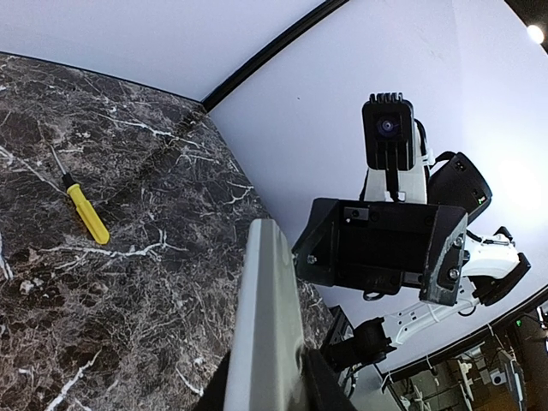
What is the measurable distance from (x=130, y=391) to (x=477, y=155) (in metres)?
0.836

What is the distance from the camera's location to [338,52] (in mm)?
724

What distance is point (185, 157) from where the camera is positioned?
0.583 meters

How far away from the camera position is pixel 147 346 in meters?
0.291

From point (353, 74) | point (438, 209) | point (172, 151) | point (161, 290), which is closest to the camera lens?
point (438, 209)

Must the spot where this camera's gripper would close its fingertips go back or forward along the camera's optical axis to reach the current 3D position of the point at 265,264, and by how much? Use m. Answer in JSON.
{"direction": "forward", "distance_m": 0.021}

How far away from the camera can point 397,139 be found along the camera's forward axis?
0.183 metres

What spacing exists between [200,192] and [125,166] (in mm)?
170

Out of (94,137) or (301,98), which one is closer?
(94,137)

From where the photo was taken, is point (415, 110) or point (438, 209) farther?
point (415, 110)

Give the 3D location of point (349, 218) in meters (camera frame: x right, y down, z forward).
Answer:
(0.063, 0.009, 0.217)

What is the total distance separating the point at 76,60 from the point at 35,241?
395 millimetres

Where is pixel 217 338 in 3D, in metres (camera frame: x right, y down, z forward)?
(-0.069, 0.186, 0.384)

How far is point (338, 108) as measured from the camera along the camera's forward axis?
2.436 ft

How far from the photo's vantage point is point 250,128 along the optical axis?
847 millimetres

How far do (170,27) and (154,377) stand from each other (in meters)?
0.627

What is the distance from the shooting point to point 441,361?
0.667 meters

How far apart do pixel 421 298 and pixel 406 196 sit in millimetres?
107

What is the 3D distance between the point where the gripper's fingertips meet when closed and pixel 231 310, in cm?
37.3

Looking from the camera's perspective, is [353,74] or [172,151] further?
[353,74]

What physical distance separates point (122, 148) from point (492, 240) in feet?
2.018

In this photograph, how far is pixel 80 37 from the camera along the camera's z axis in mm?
398

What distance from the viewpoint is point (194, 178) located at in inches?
22.56

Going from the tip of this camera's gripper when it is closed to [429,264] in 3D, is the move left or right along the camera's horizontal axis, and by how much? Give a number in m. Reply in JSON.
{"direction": "right", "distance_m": 0.073}

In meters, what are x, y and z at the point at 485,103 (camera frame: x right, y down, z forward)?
(0.568, -0.269, 0.582)

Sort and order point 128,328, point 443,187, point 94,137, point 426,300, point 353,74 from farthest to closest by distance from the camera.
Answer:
1. point 353,74
2. point 94,137
3. point 128,328
4. point 443,187
5. point 426,300

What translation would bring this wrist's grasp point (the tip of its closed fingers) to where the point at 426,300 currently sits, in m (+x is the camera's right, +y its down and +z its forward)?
(0.072, -0.011, 0.026)
